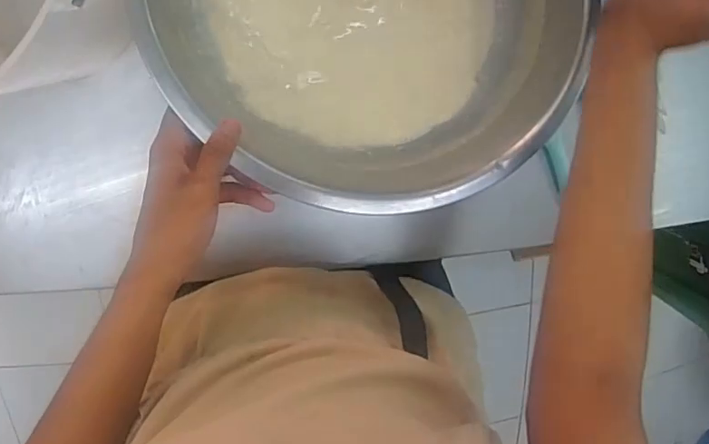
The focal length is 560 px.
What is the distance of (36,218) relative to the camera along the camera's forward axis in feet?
1.629

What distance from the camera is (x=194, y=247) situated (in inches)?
14.26

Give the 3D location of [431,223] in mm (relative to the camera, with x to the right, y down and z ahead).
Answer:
(97, 2, 689)

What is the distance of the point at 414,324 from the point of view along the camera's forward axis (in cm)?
45.8

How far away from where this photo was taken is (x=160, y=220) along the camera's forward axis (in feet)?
1.153

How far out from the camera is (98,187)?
0.504 metres

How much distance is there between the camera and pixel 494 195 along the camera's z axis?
71.1 centimetres

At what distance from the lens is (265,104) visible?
19.45 inches

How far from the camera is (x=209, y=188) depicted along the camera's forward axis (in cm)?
36.4

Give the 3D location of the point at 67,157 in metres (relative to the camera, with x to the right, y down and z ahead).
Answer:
(-0.277, -0.063, 0.489)

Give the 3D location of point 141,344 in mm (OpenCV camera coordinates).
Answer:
(-143, 85, 354)

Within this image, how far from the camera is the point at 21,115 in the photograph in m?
0.471
